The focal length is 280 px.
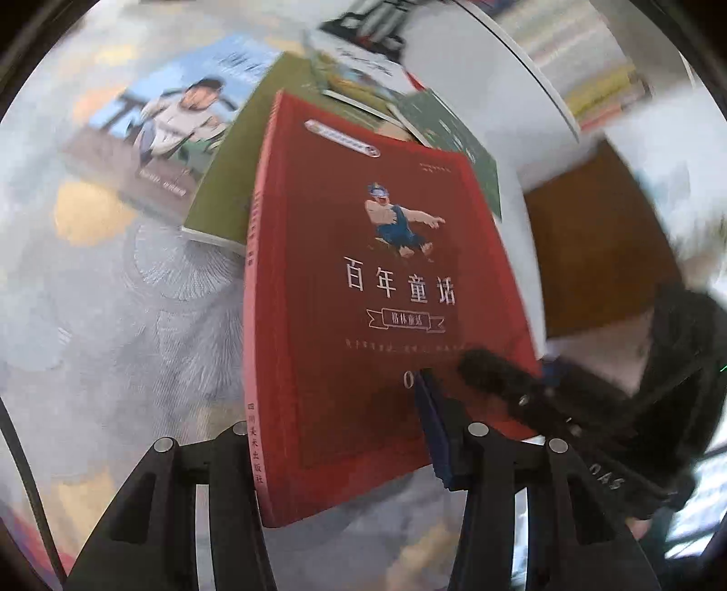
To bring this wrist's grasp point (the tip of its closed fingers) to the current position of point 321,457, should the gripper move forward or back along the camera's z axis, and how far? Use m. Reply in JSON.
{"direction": "back", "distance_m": 0.046}

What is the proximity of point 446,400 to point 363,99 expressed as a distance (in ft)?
0.789

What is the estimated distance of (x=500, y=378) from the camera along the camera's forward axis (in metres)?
0.110

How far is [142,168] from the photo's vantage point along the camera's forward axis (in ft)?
0.320

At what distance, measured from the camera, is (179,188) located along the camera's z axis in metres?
0.106

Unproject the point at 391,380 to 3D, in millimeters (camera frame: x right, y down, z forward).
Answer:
(13, 34, 117)

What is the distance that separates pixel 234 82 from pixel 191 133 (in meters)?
0.067

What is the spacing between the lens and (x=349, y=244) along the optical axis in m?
0.126

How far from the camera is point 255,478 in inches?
2.40

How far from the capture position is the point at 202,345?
10.5 cm

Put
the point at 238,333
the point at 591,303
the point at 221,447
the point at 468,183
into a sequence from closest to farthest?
the point at 221,447
the point at 238,333
the point at 468,183
the point at 591,303

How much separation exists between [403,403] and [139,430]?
0.116m

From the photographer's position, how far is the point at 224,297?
0.115 m

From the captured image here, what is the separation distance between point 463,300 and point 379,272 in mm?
54

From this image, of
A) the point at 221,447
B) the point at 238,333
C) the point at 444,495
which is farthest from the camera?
the point at 444,495

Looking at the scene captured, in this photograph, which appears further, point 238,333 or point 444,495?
point 444,495

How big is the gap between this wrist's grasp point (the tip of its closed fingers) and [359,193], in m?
0.092

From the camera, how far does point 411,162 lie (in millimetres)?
171

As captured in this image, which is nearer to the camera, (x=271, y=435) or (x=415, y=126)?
(x=271, y=435)

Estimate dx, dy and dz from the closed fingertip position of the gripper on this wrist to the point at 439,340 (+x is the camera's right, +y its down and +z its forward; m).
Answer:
(0.040, -0.015, 0.005)

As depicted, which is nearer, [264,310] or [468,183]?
[264,310]

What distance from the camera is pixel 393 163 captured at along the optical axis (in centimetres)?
16.3

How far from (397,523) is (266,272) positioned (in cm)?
15.9

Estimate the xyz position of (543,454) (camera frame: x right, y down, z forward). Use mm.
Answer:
(54, 46, 60)

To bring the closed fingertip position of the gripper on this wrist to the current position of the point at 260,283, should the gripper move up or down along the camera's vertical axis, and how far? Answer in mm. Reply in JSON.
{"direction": "up", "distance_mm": 41}

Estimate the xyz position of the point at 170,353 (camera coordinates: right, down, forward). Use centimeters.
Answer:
(-8.0, 2.2, 9.6)

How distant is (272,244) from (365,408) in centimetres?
7.3
